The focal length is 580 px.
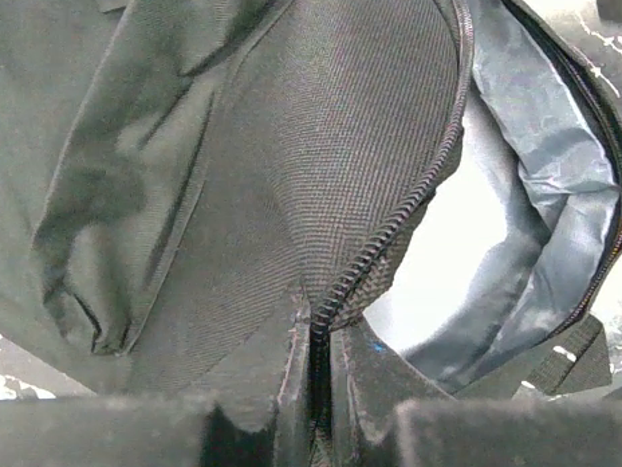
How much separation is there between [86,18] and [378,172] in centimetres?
22.0

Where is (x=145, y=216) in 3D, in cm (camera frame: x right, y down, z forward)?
(-8.7, -0.9, 30.7)

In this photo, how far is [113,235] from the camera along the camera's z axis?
1.024 feet

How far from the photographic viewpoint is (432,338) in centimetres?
32.5

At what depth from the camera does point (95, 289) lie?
31.2 centimetres

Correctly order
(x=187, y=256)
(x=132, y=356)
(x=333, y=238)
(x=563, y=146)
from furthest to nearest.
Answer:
(x=132, y=356)
(x=187, y=256)
(x=563, y=146)
(x=333, y=238)

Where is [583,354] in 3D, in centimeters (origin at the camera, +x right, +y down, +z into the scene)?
(16.2, 7.2, 33.7)

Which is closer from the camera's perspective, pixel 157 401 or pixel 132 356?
pixel 157 401

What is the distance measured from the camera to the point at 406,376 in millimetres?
88

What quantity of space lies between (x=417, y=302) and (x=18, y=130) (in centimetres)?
23.9

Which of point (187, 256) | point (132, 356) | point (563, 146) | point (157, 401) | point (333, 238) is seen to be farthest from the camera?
point (132, 356)

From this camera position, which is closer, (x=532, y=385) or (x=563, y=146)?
(x=563, y=146)

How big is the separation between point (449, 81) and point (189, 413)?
0.431 feet

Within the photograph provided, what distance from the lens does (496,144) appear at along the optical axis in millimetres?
318

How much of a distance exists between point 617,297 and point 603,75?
0.128 m

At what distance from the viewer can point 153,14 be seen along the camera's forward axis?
0.267 m

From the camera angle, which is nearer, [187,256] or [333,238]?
[333,238]

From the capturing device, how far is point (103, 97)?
0.916 ft

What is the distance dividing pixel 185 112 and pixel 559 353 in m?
0.253

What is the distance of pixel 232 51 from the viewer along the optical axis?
0.279 m

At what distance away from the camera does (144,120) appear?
0.958 feet

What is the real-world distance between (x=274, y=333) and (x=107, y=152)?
8.57 inches

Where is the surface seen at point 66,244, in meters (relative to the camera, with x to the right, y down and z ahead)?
(-0.129, 0.006, 0.310)
